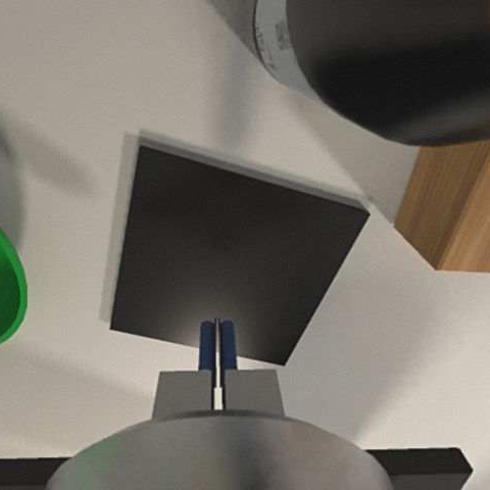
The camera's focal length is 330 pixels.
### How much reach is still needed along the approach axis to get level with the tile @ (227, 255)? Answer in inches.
Roughly 1.2in ahead of the tips.

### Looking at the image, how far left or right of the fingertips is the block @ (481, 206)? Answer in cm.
8.3cm right to line up with the block @ (481, 206).

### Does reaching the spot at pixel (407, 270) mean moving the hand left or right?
Pretty sure it's right.

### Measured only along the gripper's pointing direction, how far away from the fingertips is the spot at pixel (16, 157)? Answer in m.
0.037m more.

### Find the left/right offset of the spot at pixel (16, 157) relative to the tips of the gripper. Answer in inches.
Just about 3.2in left.

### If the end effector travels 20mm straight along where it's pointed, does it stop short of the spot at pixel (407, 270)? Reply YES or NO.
YES

